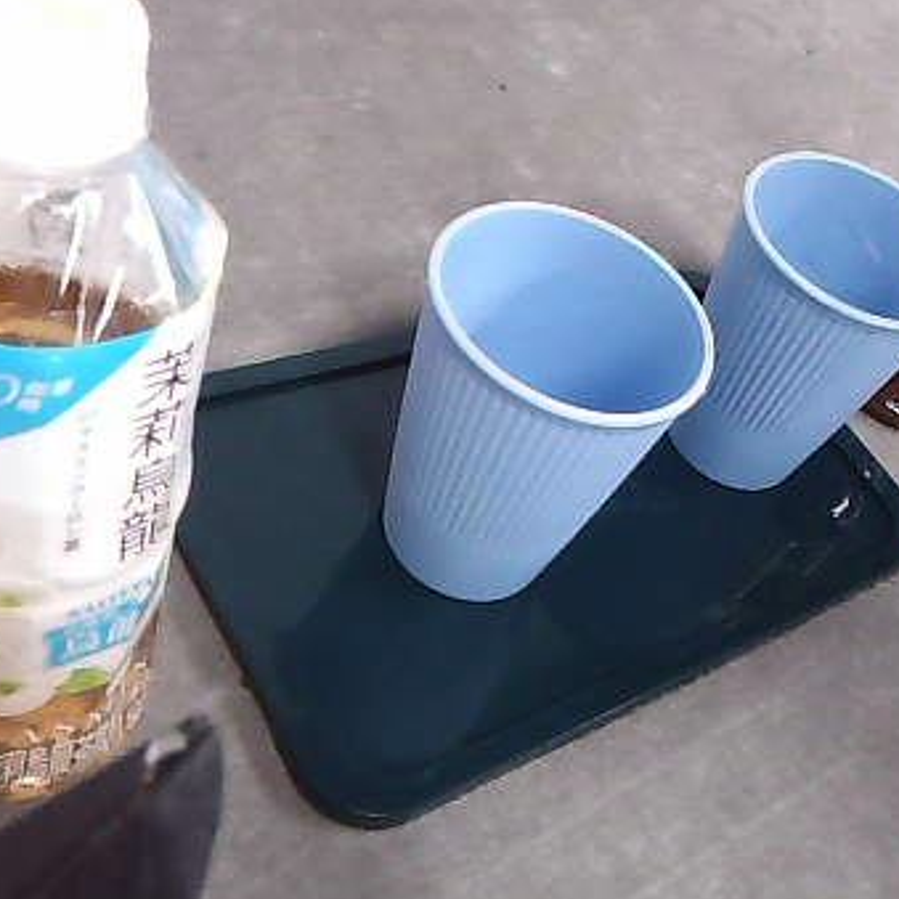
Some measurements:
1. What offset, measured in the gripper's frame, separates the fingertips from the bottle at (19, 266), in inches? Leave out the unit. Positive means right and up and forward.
-3.7, +1.3, +3.3
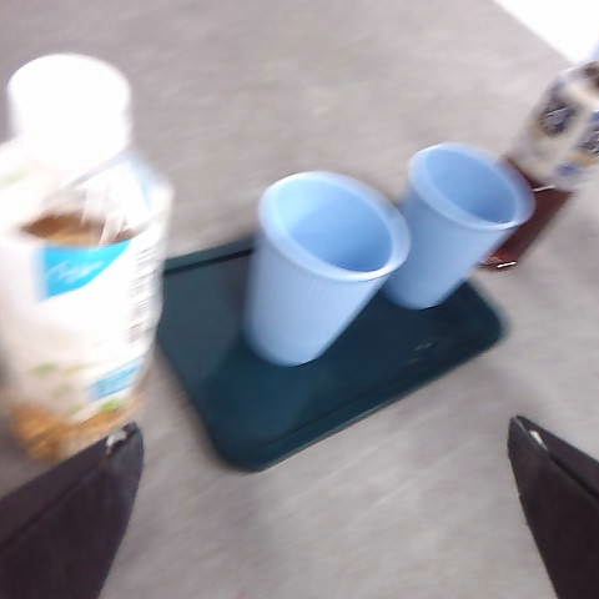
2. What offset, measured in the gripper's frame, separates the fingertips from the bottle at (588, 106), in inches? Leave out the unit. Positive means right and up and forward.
+6.9, +2.3, +12.0
